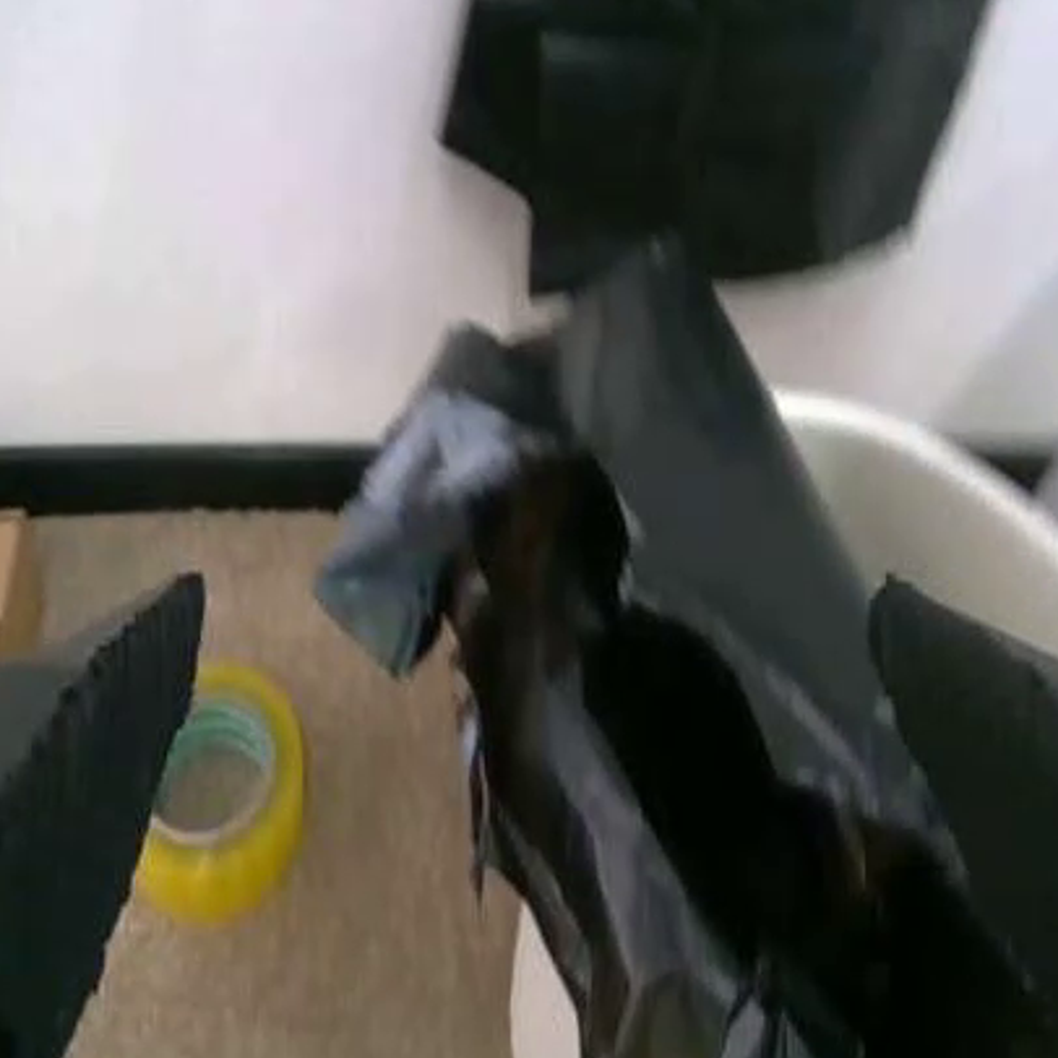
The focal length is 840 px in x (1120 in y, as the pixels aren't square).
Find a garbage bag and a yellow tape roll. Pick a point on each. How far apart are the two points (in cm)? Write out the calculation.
Garbage bag: at (749, 115), depth ≈ 48.6 cm
Yellow tape roll: at (212, 874), depth ≈ 49.2 cm
Difference in the image plane ≈ 45.9 cm
Depth difference = 49.2 - 48.6 = 0.6 cm
Straight-line distance = sqrt(difference in the image plane^2 + depth difference^2) = sqrt(45.9^2 + 0.6^2) = 45.9 cm
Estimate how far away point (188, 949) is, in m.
0.507
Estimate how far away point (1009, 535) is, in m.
0.383
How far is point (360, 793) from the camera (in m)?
0.570
